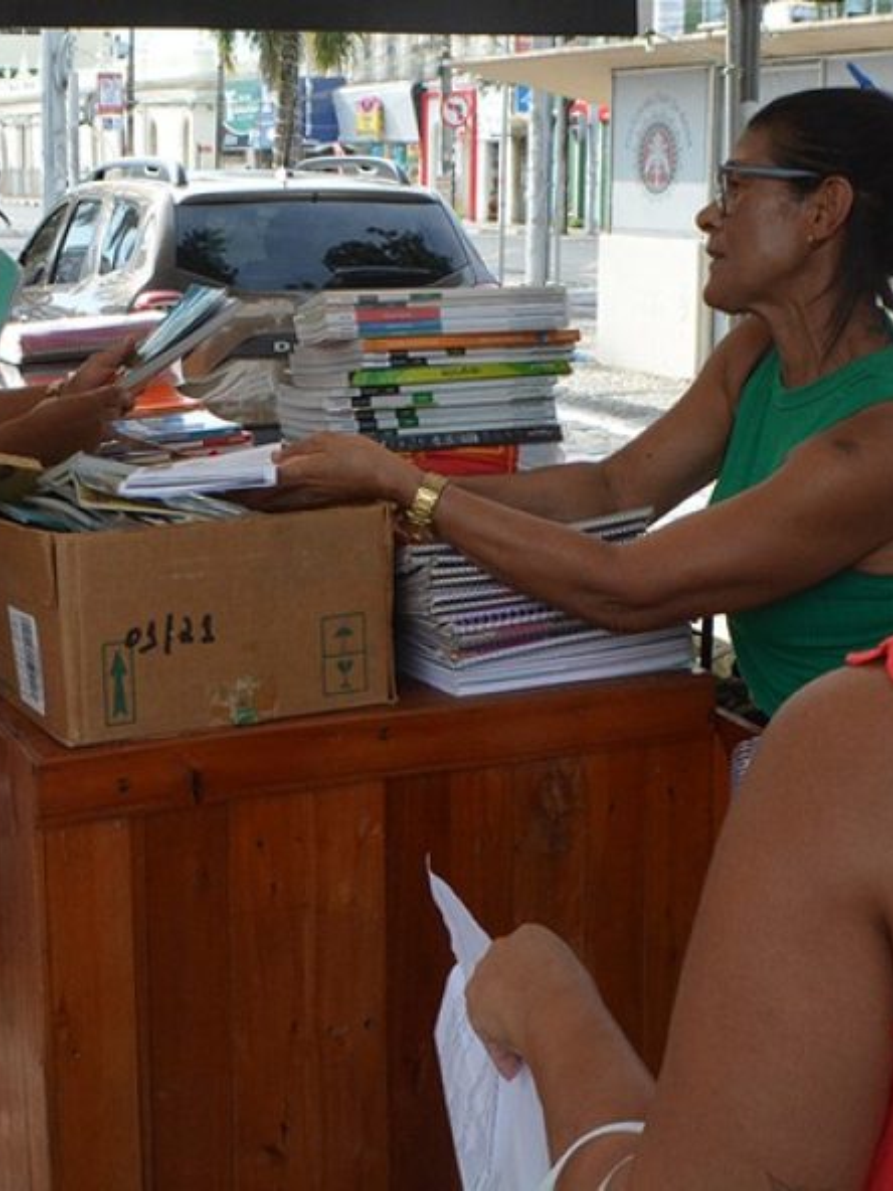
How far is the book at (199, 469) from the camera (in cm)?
207.0
